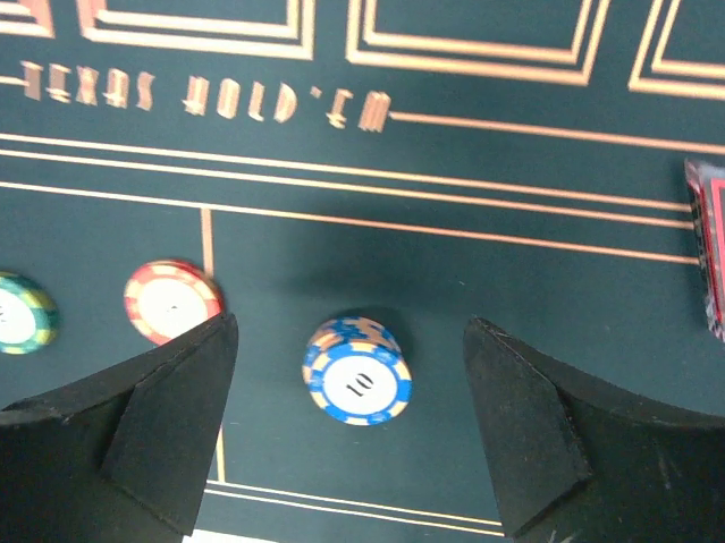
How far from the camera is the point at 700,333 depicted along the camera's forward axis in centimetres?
17.5

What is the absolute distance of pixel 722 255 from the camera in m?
0.155

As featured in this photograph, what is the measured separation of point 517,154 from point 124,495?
14.6 cm

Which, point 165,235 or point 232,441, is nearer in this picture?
point 165,235

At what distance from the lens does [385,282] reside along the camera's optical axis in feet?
0.585

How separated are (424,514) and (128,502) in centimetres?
18.6

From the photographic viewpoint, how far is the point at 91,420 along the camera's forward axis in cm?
6.7

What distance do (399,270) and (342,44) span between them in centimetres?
8.3

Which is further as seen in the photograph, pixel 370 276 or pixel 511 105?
pixel 370 276

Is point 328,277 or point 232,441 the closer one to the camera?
point 328,277

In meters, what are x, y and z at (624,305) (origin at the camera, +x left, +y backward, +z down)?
(-0.102, -0.173, 0.013)

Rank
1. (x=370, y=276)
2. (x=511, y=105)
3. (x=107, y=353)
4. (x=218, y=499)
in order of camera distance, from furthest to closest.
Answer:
(x=218, y=499), (x=107, y=353), (x=370, y=276), (x=511, y=105)

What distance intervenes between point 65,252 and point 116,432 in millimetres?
145

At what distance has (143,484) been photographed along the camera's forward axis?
0.083m

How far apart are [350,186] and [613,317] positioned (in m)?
0.115

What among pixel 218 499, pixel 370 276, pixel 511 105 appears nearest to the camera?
pixel 511 105

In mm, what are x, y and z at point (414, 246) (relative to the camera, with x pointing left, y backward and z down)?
(-20, -171, -10)

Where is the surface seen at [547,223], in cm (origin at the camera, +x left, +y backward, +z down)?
(-6.8, -16.3, -1.7)

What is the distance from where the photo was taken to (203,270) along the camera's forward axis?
0.602ft

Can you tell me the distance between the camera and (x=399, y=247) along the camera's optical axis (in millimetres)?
172

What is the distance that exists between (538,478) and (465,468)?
0.134 meters

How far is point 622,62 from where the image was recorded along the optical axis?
5.53 inches

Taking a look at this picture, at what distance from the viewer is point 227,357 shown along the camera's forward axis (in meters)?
0.136
